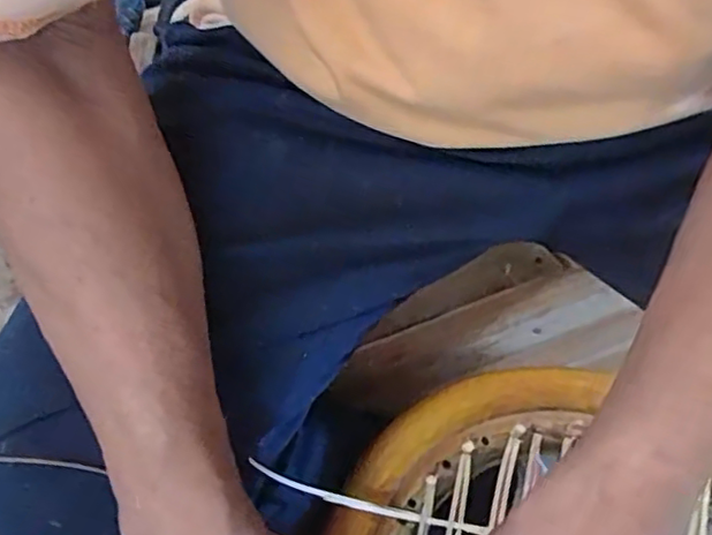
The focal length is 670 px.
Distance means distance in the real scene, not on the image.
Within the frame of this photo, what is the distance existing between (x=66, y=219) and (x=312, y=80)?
140mm

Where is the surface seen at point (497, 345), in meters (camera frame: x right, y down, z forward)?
(0.105, 0.063, 0.545)

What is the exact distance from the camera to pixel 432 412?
1.216ft

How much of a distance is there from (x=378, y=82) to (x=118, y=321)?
15.2cm

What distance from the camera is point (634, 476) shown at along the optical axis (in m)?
0.249

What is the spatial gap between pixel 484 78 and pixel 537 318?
30.4 cm

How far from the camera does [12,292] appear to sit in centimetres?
38.1

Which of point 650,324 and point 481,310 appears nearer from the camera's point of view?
point 650,324

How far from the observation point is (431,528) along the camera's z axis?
13.77 inches

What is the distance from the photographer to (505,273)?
0.509 meters

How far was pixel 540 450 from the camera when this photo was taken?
0.363 m

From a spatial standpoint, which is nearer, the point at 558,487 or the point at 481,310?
the point at 558,487

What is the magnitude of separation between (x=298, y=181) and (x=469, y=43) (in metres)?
0.096

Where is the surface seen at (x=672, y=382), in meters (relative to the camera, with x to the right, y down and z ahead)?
(0.107, 0.041, 0.253)

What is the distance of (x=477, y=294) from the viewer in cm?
50.3

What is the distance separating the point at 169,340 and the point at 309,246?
0.352 ft

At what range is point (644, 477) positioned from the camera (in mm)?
248

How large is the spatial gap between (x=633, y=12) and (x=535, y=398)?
19.0 cm

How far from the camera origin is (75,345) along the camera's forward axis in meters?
0.238

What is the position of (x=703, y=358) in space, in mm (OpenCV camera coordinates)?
(115, 32, 251)
